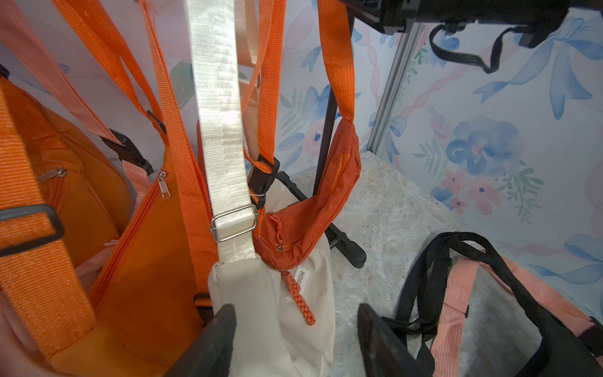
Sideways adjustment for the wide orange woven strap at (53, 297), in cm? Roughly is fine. 16cm left or so.
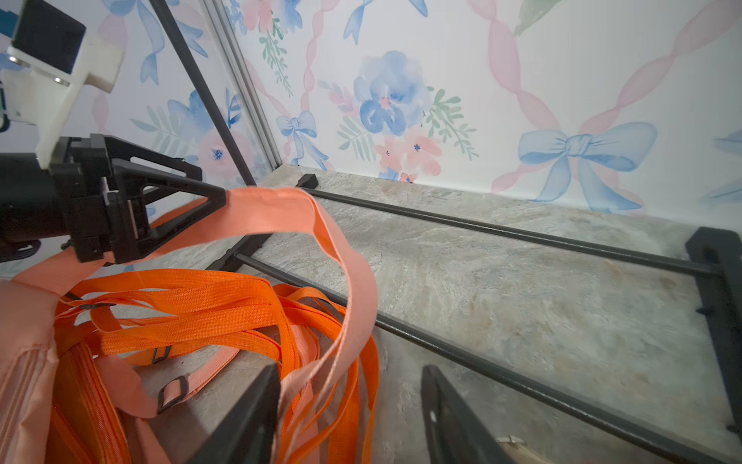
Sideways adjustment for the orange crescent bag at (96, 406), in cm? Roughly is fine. 24cm left or so.
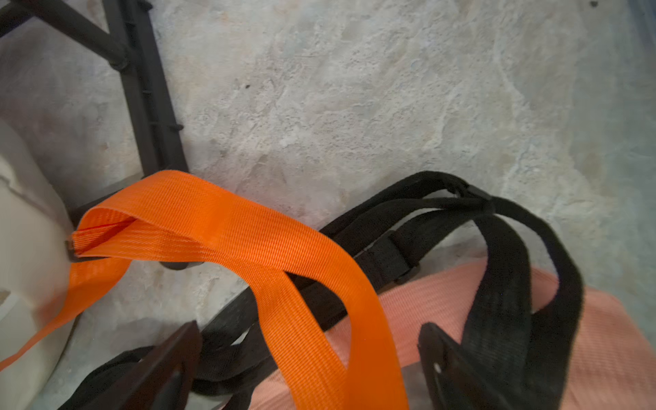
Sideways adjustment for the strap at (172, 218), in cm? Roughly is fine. 9cm left or so.
